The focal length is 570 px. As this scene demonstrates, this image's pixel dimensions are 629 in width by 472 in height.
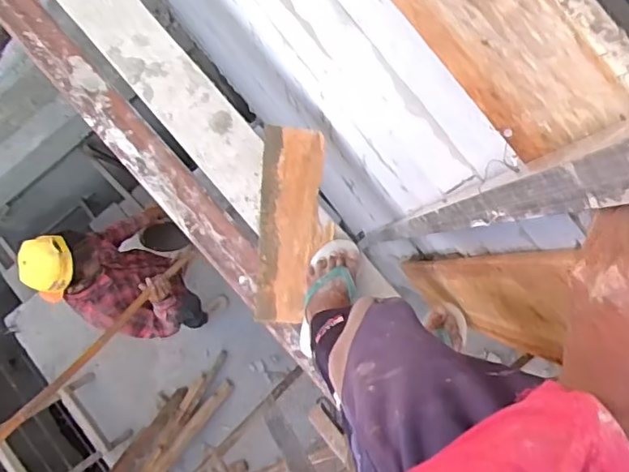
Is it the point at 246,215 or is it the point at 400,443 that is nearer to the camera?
the point at 400,443

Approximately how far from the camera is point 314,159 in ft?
4.151

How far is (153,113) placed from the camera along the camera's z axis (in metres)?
1.354

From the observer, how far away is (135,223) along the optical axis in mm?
2445

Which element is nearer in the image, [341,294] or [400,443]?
[400,443]

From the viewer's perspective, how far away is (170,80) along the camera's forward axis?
132.8 centimetres

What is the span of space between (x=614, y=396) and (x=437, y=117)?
1.356 ft

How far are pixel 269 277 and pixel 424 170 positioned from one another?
51.7 cm

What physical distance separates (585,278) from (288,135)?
995mm

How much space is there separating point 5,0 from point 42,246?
2.273 feet

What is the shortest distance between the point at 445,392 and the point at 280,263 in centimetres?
78.6

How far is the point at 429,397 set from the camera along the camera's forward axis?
49.9 cm

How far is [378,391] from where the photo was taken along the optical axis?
0.549 meters

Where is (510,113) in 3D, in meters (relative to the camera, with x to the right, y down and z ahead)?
(0.156, -0.098, 0.451)

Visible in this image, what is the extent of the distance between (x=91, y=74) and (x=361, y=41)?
0.895m

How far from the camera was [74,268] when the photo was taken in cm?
177.2

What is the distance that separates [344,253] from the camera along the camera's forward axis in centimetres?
125.7

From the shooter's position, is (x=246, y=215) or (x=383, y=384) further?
(x=246, y=215)

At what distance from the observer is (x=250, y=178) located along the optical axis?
1.306 meters

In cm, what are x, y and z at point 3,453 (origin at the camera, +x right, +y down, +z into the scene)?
(-129.7, 90.8, 236.6)

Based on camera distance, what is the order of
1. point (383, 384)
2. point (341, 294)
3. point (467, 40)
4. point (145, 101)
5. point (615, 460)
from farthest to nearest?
point (145, 101), point (341, 294), point (383, 384), point (467, 40), point (615, 460)

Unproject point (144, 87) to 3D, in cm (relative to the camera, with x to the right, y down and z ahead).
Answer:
(-40.0, -35.1, 133.7)

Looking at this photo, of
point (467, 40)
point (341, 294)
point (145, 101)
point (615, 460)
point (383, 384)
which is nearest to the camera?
point (615, 460)
